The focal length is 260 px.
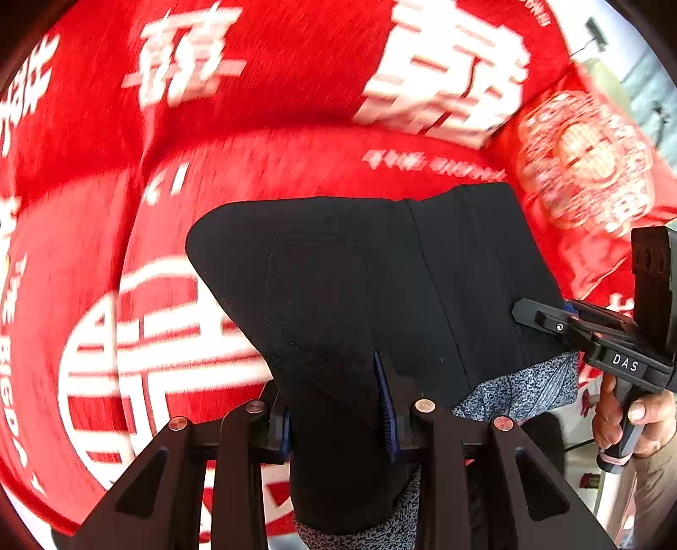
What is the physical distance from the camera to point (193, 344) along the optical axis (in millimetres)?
202

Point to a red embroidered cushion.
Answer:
(588,169)

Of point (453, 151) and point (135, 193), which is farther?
point (453, 151)

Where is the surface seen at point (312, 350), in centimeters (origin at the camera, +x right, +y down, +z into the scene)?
(-1.1, 2.5, 10.2)

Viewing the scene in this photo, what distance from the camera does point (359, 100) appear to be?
32.4 cm

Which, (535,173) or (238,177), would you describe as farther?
(535,173)

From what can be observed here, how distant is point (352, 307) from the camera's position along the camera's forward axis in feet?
0.375

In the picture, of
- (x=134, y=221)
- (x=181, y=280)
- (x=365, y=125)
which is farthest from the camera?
(x=365, y=125)

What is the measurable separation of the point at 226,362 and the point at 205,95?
33.8 centimetres

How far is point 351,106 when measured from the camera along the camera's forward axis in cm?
33.5

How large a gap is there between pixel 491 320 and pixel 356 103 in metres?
0.365

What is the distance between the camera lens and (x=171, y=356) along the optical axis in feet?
0.636

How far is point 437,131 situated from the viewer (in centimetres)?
42.6

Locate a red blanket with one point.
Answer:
(262, 140)

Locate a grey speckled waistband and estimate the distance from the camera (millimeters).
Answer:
[521,389], 125 millimeters

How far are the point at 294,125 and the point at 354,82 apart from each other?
0.383ft

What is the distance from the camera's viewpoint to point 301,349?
0.102 metres

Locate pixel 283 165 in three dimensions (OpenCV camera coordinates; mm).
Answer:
(-75, -160, 309)

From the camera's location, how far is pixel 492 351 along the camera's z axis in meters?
0.137

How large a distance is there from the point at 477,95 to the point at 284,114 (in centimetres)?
36.3
